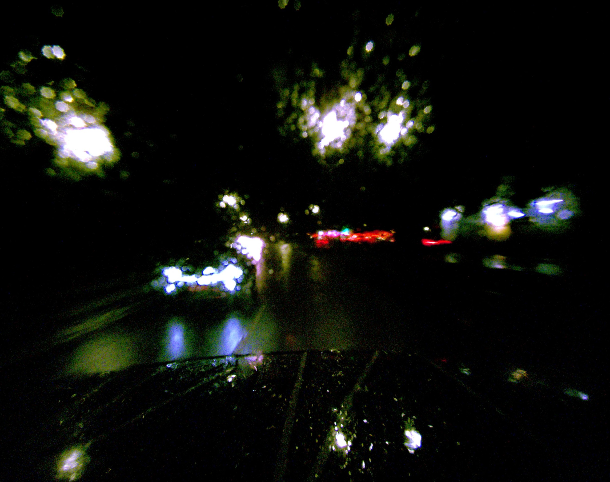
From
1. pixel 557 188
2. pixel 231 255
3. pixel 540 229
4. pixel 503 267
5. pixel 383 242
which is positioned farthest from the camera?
pixel 383 242

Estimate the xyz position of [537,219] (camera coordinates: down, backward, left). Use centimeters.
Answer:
(-293, -2594, -2802)

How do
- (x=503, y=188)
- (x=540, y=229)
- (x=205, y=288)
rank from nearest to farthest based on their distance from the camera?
(x=205, y=288) → (x=503, y=188) → (x=540, y=229)

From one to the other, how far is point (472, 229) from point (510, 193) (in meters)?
23.6

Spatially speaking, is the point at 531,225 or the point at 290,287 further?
the point at 531,225

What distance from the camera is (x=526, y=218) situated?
27.1m

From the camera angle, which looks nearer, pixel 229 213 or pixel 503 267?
pixel 503 267

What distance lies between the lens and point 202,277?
17.4ft

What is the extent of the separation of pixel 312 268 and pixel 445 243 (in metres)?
11.6

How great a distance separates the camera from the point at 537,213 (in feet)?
84.8

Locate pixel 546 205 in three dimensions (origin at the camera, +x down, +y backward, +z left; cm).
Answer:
(-439, -2514, -2816)

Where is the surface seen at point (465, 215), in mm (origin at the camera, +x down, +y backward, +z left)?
(-4609, -35408, -26357)

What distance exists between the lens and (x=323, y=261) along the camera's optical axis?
15.8 metres

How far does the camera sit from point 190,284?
17.3 feet

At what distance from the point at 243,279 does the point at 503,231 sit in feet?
124

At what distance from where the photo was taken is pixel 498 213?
30.3m

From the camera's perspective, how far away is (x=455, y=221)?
36983 millimetres

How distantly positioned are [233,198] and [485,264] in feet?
97.9

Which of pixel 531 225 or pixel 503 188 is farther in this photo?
pixel 531 225

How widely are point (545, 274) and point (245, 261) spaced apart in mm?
11305

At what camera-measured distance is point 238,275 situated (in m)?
5.99

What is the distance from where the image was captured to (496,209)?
29.9 metres

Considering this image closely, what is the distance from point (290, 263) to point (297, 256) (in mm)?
5918
